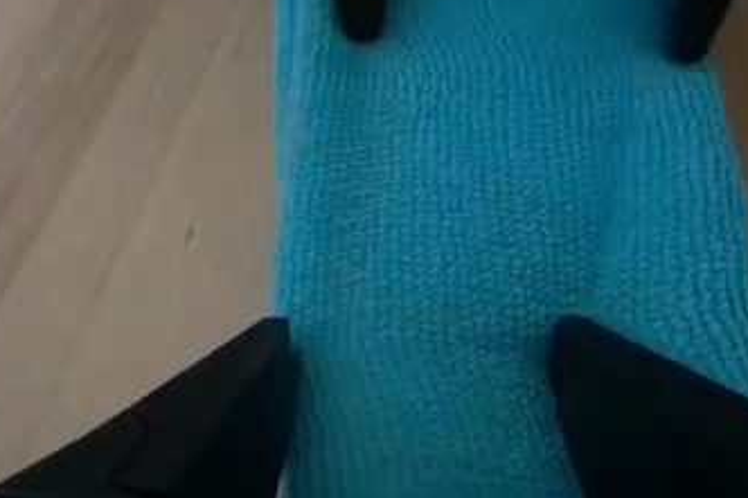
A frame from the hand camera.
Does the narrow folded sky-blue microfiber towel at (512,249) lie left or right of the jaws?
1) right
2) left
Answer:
1)
